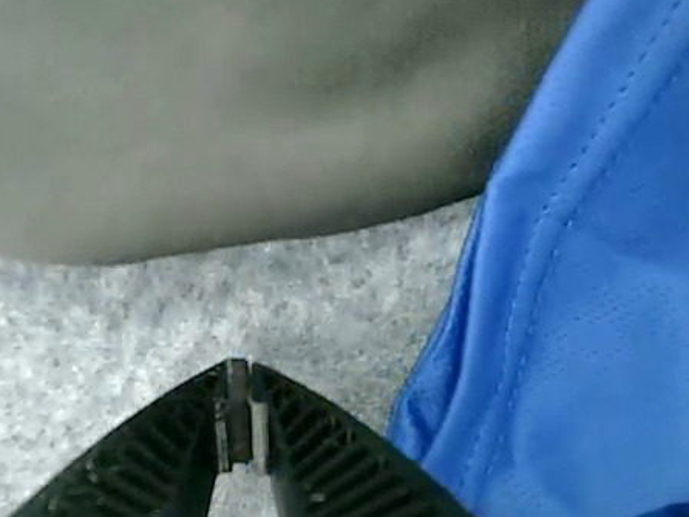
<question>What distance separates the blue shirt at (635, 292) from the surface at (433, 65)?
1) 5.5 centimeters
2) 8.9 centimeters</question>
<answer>1</answer>
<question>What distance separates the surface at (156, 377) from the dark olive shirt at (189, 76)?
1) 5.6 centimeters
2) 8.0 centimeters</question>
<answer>1</answer>
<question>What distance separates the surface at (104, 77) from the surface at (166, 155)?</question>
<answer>1.7 centimeters</answer>
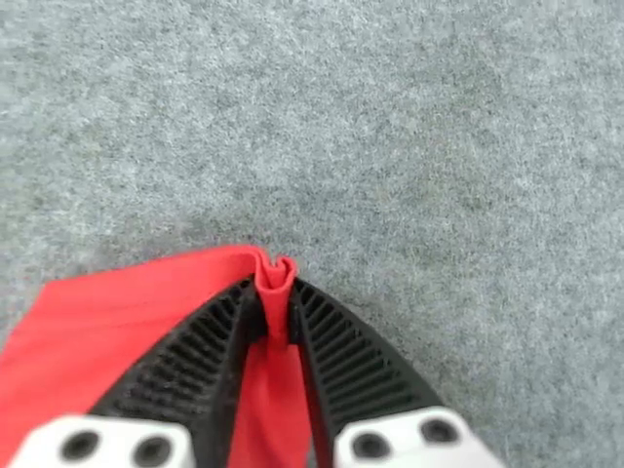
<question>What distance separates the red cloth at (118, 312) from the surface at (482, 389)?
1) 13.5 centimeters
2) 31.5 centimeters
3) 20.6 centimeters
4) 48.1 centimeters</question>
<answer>1</answer>
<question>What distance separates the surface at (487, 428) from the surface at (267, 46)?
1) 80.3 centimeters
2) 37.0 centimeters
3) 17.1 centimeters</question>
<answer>3</answer>
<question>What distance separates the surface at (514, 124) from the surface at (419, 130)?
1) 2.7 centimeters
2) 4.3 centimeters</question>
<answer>2</answer>
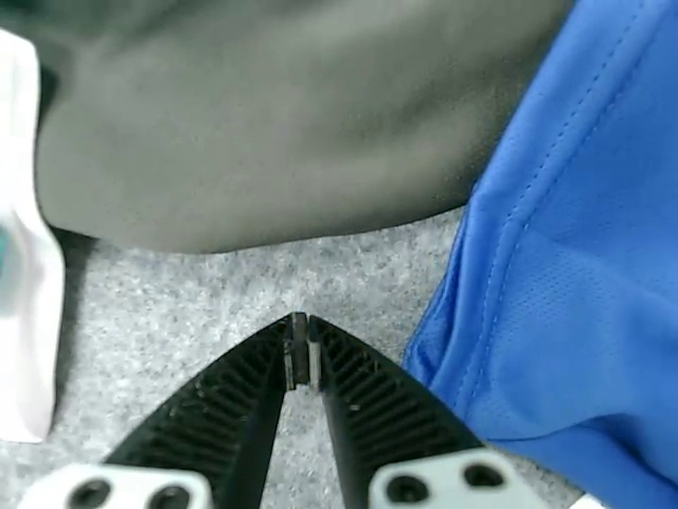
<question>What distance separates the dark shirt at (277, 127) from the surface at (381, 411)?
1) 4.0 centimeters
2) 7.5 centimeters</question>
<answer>2</answer>
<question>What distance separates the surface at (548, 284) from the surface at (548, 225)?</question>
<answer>1.6 centimeters</answer>
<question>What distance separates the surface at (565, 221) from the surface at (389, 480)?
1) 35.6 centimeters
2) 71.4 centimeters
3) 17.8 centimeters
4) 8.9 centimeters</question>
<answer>4</answer>
